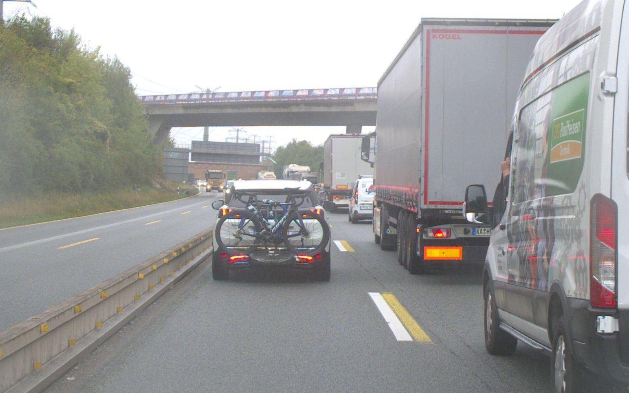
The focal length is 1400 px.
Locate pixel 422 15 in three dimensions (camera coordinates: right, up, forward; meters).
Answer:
(1.57, 2.62, 20.39)

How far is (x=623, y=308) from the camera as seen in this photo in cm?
760

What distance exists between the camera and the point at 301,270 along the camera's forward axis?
21.0m

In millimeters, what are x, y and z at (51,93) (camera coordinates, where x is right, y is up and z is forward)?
(-13598, 5326, 72271)

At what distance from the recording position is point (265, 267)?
2003 centimetres

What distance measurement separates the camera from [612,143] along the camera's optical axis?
301 inches

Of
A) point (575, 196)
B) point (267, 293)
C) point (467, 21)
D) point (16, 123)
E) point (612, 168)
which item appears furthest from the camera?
point (16, 123)

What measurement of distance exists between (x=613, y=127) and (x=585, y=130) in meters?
0.74

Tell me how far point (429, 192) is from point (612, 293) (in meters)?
13.3

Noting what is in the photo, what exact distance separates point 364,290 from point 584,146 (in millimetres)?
11850

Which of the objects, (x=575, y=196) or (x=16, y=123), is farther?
(x=16, y=123)

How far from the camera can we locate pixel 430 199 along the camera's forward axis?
2072cm

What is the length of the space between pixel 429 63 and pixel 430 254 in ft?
9.20

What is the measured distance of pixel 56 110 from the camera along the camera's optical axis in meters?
71.3

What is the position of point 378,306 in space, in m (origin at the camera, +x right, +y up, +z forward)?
(0.80, -1.37, 17.44)

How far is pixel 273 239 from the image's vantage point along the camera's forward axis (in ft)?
65.5

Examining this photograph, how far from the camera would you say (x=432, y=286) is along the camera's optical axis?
20.5 metres

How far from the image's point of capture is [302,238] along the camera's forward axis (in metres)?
20.3

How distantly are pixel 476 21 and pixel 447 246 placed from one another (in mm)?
3341

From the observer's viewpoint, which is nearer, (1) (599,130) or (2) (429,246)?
(1) (599,130)

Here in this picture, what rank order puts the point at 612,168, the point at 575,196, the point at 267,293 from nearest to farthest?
the point at 612,168 < the point at 575,196 < the point at 267,293

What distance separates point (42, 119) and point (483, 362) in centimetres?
6217

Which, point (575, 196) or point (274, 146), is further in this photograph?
point (274, 146)
